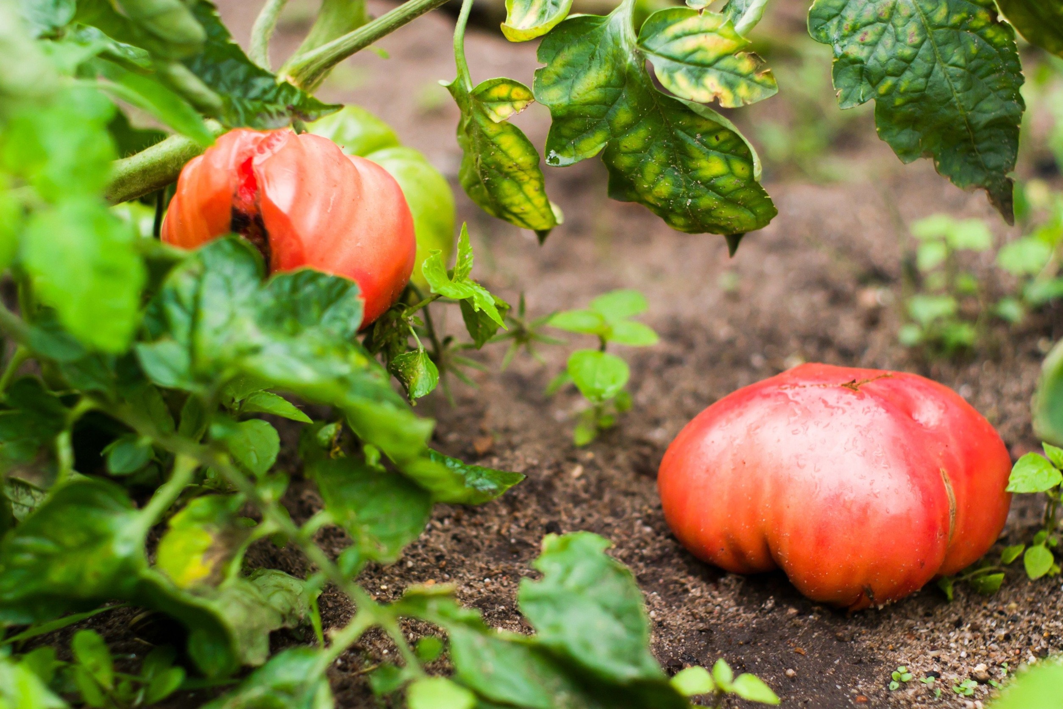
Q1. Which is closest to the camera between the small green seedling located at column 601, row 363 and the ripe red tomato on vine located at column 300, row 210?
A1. the ripe red tomato on vine

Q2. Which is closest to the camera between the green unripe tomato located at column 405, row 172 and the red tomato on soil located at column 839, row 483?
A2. the red tomato on soil

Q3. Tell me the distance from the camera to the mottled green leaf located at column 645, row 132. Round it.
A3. 0.35 meters

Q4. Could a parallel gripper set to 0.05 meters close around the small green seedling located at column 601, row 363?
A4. yes

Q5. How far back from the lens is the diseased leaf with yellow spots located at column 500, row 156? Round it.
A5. 0.36 meters

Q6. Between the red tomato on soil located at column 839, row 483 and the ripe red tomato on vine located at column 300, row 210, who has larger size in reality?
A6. the red tomato on soil

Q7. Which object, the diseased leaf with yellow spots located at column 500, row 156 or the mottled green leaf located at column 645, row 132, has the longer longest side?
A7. the mottled green leaf

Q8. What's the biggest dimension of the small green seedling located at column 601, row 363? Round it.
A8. 0.06 meters

